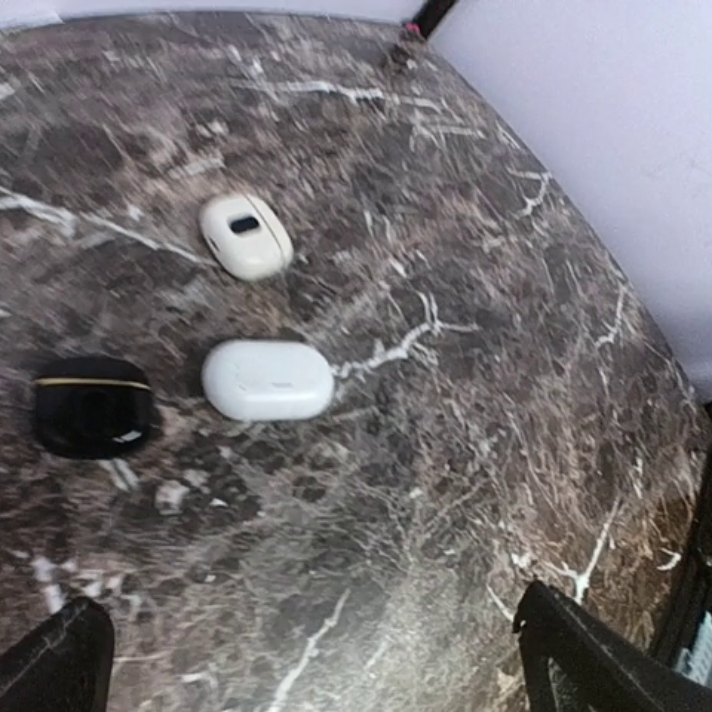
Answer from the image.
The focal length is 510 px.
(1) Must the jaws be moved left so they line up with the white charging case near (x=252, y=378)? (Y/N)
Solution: Y
